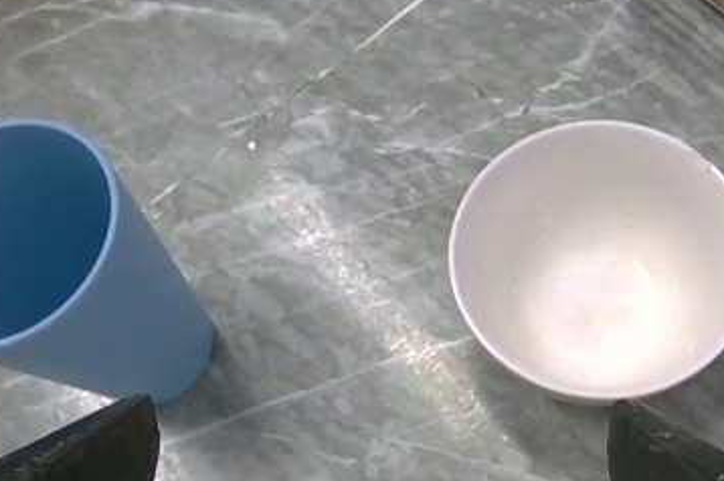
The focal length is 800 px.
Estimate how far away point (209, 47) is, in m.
0.446
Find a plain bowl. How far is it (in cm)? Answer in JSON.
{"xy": [603, 255], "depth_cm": 36.0}
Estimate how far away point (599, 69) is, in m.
0.408
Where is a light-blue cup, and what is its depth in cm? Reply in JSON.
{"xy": [23, 263], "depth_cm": 32.8}
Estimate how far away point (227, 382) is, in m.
0.376
